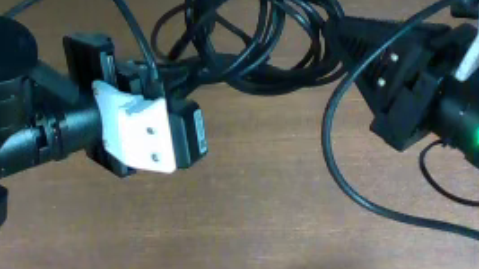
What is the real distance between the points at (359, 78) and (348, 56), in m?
0.018
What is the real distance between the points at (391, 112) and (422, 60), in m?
0.040
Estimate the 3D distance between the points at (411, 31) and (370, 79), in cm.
4.6
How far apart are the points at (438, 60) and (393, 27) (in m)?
0.038
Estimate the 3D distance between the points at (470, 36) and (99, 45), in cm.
25.7
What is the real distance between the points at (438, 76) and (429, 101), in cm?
1.8
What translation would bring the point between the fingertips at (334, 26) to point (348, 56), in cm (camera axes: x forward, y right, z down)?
-1.2, 0.7, 2.3
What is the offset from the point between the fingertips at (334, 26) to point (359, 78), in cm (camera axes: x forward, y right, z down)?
-1.9, 1.3, 3.9
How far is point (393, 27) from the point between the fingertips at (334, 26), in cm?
4.9
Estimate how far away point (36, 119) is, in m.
0.553
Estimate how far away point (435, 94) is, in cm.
52.2
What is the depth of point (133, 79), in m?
0.573
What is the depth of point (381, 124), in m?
0.555
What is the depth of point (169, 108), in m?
0.599
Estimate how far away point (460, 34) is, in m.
0.566
